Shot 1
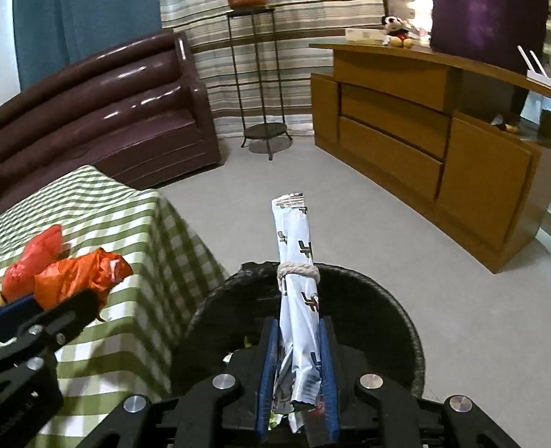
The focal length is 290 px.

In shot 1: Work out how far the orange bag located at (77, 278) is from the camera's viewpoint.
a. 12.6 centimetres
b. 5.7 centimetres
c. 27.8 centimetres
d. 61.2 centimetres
a
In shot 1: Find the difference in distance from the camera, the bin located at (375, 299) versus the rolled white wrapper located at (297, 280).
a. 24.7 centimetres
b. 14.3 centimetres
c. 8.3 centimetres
b
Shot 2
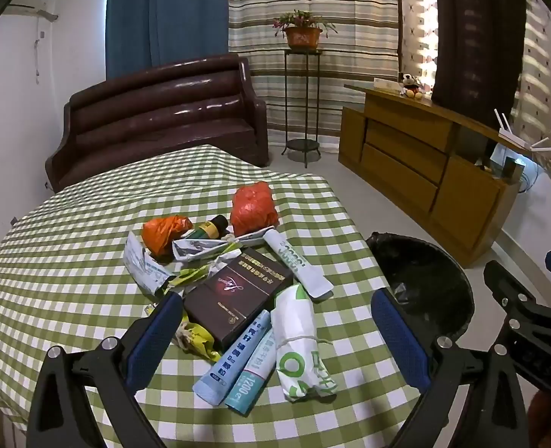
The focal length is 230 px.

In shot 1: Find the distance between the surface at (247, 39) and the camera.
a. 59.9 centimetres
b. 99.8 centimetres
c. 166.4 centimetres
c
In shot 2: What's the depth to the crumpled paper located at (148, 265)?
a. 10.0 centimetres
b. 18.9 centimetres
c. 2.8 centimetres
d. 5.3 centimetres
b
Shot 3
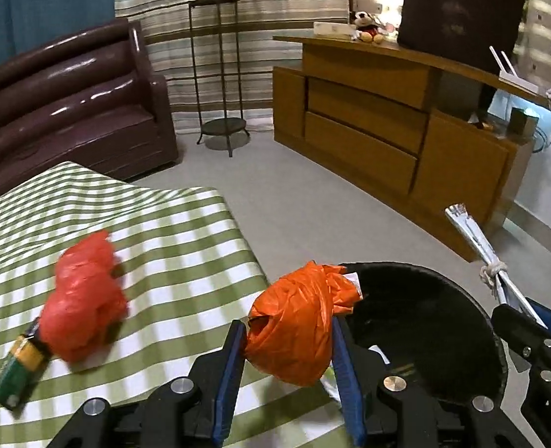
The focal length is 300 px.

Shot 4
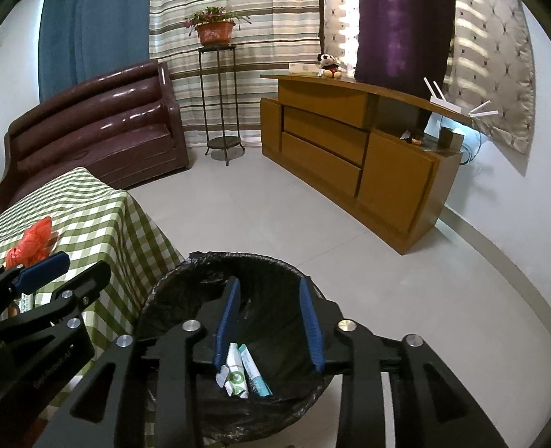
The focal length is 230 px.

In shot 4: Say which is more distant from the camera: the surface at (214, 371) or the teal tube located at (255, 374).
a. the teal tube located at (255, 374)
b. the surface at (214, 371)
a
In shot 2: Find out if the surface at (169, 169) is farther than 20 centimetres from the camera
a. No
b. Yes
b
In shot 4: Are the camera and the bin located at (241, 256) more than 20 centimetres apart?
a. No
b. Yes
b
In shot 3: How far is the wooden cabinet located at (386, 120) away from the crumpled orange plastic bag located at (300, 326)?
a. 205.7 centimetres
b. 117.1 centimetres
b
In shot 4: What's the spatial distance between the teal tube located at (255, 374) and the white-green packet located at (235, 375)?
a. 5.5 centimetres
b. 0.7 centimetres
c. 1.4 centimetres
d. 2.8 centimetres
d
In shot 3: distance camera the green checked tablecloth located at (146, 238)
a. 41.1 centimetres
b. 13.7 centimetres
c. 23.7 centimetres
c
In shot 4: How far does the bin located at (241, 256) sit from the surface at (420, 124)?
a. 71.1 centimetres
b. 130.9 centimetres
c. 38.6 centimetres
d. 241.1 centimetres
b
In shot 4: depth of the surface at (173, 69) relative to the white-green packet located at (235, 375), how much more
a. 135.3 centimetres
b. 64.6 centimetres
a
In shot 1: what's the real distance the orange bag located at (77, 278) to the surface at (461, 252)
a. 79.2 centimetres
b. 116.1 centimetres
b
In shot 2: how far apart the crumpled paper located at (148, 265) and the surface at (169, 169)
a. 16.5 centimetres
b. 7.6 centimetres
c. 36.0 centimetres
c
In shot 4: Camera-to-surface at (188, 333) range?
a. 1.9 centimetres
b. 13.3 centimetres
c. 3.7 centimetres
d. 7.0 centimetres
d
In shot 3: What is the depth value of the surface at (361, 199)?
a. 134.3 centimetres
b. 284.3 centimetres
a
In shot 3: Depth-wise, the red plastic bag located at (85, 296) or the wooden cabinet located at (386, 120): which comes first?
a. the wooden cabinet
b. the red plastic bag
b
